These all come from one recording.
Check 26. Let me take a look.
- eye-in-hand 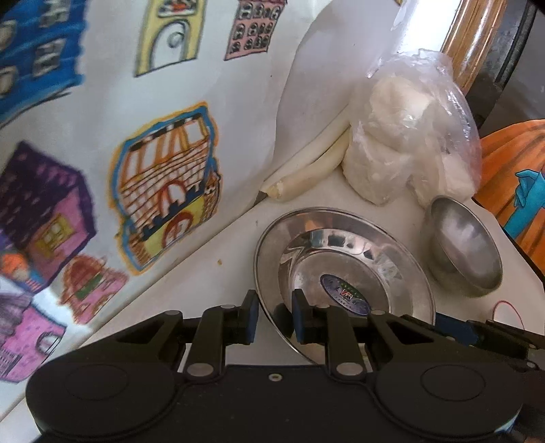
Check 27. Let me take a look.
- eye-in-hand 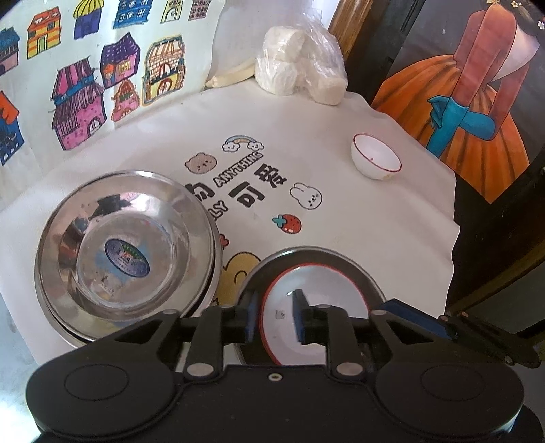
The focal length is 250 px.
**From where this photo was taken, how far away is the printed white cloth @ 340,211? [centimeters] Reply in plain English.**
The distance from the camera to the printed white cloth @ 340,211 is 30.7 centimetres.

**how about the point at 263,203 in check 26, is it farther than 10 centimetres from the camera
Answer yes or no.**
Yes.

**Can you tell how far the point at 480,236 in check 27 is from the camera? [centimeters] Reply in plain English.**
The point at 480,236 in check 27 is at a depth of 80.6 centimetres.

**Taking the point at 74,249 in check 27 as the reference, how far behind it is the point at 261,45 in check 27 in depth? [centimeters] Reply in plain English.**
Taking the point at 74,249 in check 27 as the reference, the point at 261,45 in check 27 is farther away by 25.2 centimetres.

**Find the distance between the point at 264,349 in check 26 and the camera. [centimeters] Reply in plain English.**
The z-distance from the camera to the point at 264,349 in check 26 is 16.0 centimetres.

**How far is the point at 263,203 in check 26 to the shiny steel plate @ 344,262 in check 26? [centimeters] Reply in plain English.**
The actual distance between the point at 263,203 in check 26 and the shiny steel plate @ 344,262 in check 26 is close to 9.1 centimetres.

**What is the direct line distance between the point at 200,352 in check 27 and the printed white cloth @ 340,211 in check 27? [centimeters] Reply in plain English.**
The actual distance between the point at 200,352 in check 27 and the printed white cloth @ 340,211 in check 27 is close to 27.0 centimetres.

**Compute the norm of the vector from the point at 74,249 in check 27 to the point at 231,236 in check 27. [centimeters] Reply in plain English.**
The Euclidean distance from the point at 74,249 in check 27 to the point at 231,236 in check 27 measures 15.1 centimetres.

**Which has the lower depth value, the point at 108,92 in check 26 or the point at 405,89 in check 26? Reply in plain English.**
In the depth comparison of the point at 108,92 in check 26 and the point at 405,89 in check 26, the closer one is the point at 108,92 in check 26.

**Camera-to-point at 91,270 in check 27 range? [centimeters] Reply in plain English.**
The camera sees the point at 91,270 in check 27 at a depth of 17.2 centimetres.

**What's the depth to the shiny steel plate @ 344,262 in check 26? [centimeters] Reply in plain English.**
The range from the camera to the shiny steel plate @ 344,262 in check 26 is 20.6 centimetres.

